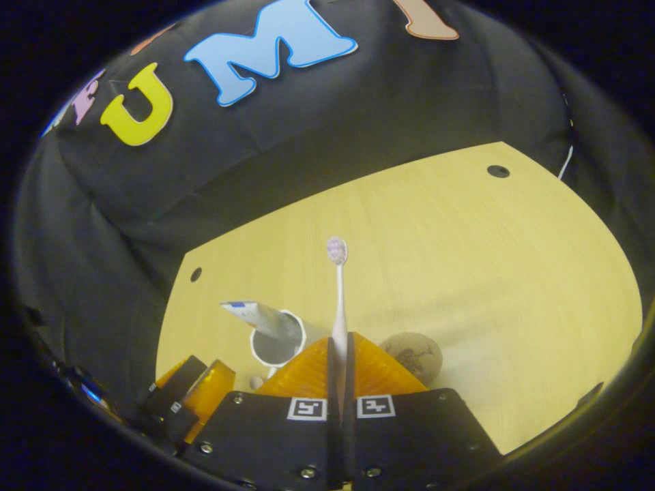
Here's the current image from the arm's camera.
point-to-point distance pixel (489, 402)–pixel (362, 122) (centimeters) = 59.5
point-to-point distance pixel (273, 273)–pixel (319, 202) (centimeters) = 23.6
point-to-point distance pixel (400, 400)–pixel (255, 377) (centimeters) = 29.1
